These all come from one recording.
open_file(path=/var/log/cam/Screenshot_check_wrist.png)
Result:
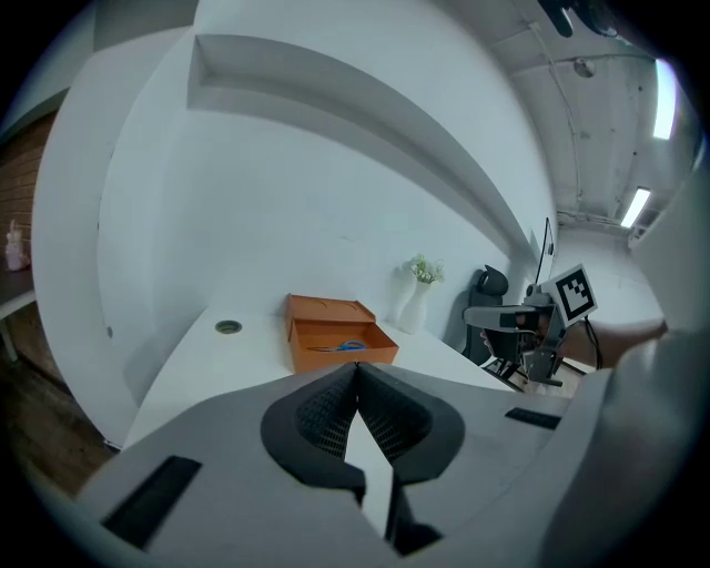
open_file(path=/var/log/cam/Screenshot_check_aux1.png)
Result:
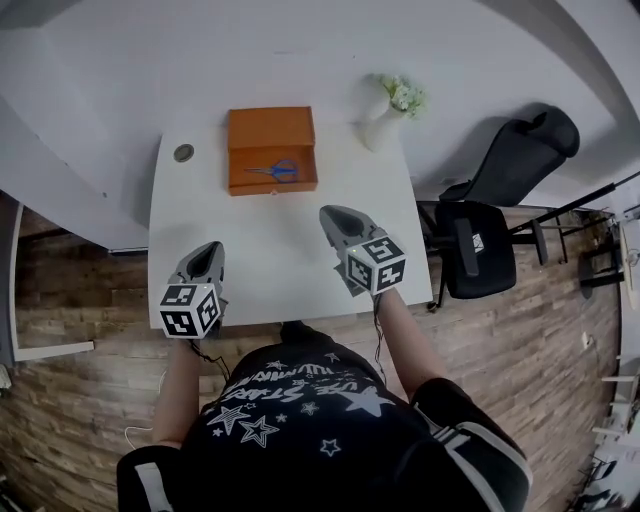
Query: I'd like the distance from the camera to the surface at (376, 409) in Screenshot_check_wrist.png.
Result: 8.4 cm
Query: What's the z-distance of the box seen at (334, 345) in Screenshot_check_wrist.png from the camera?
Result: 46.0 cm
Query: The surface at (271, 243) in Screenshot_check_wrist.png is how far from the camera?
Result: 45.8 cm
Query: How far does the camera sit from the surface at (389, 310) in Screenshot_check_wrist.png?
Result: 72.5 cm
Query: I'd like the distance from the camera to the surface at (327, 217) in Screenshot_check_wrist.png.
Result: 50.9 cm
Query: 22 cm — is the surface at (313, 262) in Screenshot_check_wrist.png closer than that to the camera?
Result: no
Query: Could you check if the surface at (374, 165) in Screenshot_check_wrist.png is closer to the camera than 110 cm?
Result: yes
